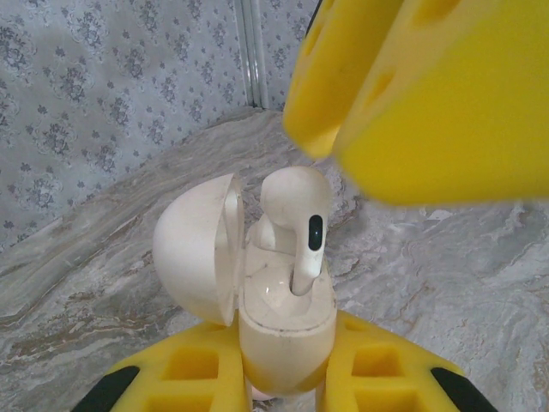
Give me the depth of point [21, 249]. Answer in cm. 46.2 cm.
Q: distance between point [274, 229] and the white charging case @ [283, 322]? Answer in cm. 2.2 cm.
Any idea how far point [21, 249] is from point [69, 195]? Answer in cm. 11.7 cm.
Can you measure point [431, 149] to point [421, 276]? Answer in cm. 36.9 cm.
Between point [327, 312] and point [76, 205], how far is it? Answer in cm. 60.5 cm.
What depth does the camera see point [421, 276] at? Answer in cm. 37.6 cm.
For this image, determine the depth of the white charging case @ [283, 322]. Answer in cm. 6.2 cm.
